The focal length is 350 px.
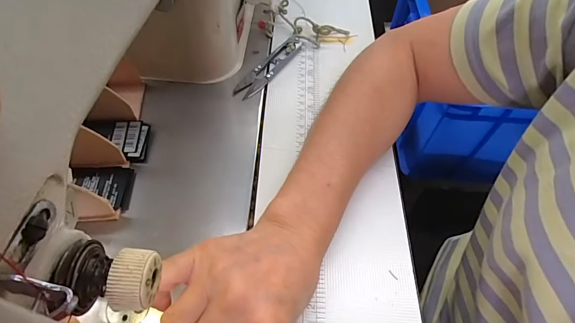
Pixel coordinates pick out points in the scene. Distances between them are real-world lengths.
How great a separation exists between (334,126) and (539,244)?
148mm

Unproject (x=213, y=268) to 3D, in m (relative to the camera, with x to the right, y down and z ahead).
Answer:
(-0.039, 0.056, 0.182)

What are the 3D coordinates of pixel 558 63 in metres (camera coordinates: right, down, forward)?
(0.174, -0.063, 0.223)

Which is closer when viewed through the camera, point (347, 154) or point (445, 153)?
point (347, 154)

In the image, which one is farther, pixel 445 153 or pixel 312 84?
pixel 445 153

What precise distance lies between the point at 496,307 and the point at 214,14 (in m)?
0.325

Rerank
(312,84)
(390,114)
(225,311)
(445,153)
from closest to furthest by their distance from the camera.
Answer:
(225,311)
(390,114)
(312,84)
(445,153)

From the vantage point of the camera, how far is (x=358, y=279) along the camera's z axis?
247mm

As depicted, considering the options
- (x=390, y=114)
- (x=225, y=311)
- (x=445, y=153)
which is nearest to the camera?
(x=225, y=311)

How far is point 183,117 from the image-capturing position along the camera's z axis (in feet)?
1.057

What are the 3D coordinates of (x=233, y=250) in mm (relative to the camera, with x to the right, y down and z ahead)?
(-30, 50, 195)

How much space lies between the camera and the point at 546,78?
9.18 inches

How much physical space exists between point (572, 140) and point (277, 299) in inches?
7.73

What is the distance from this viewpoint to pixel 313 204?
9.15 inches

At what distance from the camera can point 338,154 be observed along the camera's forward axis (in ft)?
0.820

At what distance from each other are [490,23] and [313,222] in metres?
0.189

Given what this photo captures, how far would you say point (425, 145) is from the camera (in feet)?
1.739

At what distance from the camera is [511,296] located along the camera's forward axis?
0.231 meters

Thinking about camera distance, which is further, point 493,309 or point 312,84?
point 312,84

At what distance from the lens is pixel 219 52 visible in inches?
13.52

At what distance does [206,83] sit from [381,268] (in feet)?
0.773

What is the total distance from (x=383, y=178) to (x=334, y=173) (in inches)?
2.96

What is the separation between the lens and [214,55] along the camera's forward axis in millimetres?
343
